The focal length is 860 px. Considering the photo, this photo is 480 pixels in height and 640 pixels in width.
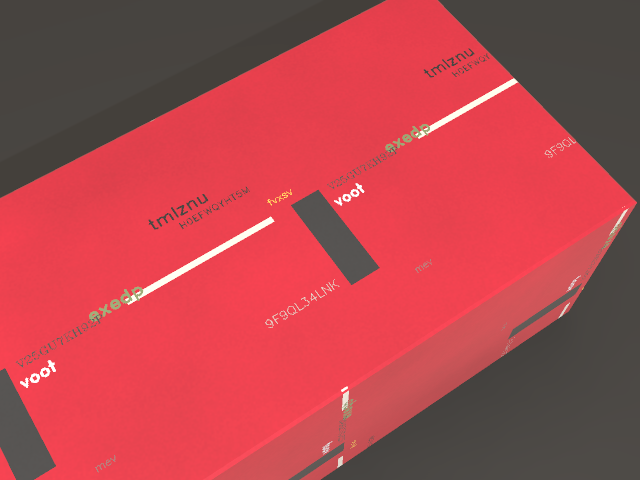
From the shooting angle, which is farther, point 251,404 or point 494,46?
point 494,46

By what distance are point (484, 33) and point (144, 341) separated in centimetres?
19.5

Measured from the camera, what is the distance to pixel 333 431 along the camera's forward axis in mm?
210

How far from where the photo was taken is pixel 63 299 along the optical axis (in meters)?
0.20

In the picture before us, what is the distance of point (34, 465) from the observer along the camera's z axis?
7.10 inches

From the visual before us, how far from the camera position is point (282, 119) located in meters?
0.22

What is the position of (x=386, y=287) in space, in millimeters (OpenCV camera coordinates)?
(15, 11, 200)

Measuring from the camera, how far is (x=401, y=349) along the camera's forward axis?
0.632 ft

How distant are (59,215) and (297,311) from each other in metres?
0.06

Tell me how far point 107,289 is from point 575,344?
0.479 ft

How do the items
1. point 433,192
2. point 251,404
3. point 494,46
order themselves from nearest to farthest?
point 251,404, point 433,192, point 494,46

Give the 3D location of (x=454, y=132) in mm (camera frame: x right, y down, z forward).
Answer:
(35, -28, 221)

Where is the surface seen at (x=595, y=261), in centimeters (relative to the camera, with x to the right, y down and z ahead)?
(7.6, 0.6, 23.6)

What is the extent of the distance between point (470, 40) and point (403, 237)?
6.5 cm

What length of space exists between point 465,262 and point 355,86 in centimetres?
5.8

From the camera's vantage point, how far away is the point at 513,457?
0.25 metres

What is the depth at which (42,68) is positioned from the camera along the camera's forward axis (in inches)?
12.52

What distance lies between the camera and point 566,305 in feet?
0.85

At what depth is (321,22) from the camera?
329 millimetres

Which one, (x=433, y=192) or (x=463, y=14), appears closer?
(x=433, y=192)

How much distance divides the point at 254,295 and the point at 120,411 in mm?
39

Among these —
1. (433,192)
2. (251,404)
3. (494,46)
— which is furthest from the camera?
(494,46)
